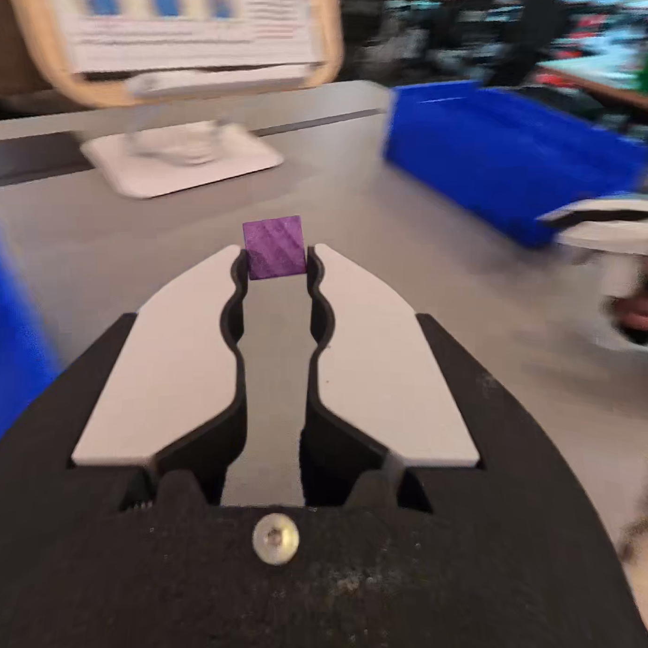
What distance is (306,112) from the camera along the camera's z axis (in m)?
0.664

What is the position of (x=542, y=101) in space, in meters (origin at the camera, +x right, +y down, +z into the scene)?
(1.175, -1.246, 2.065)

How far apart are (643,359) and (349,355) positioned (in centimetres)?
42.6

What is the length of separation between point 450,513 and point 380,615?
0.062 feet

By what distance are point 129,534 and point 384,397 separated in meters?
0.047

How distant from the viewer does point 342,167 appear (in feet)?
1.786

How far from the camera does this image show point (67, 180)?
39.0cm

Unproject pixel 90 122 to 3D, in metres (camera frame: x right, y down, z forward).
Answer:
(-0.349, -0.304, 0.487)

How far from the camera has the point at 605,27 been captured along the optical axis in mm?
4555

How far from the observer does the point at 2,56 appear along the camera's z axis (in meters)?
1.117

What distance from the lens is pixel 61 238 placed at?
33.2 cm

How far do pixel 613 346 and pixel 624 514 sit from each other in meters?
0.171

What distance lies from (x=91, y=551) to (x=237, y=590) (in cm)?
1.9

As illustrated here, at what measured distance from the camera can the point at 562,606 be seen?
52 millimetres

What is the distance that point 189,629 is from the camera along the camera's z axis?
0.045 meters

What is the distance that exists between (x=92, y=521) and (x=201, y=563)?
0.019 meters

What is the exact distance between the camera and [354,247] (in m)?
0.420

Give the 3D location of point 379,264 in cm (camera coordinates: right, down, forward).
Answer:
(5.6, -7.0, 40.9)
